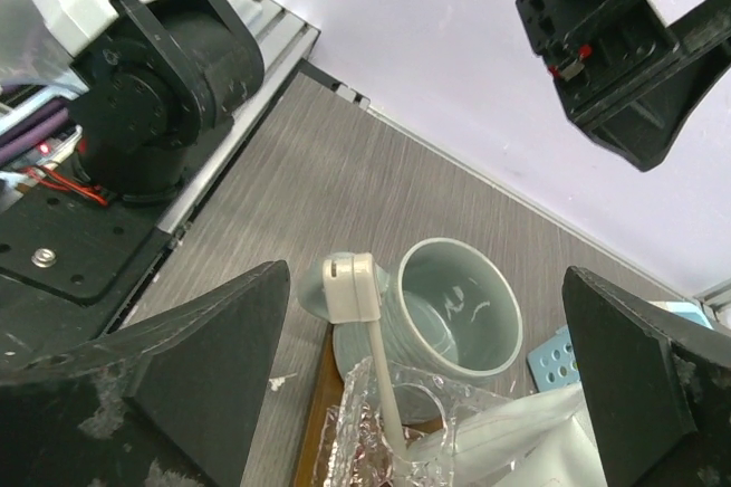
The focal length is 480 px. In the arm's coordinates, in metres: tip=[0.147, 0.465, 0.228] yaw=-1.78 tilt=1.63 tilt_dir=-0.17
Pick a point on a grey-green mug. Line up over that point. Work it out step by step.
Grey-green mug: pixel (450, 322)
Going straight down, the gripper lands at: (226, 457)
Error right in the picture ≈ 0.119 m
Error up in the picture ≈ 0.100 m
Picture right, in the arm's axes = (cos(yaw), sin(yaw)) = (cos(-1.78), sin(-1.78)) = (-0.208, -0.978)
Picture up, in the arm's axes = (-sin(yaw), cos(yaw)) = (0.978, -0.208)
Move = error right × picture right + error up × picture up = 0.119 × (-0.208, -0.978) + 0.100 × (0.978, -0.208) = (0.073, -0.137) m
Goal = tip + move = (0.147, 0.465) + (0.073, -0.137) = (0.220, 0.328) m
Length of the move = √(0.073² + (-0.137)²) = 0.155 m
Lined up before the move (within 0.02 m)? 0.155 ≥ 0.02, so no
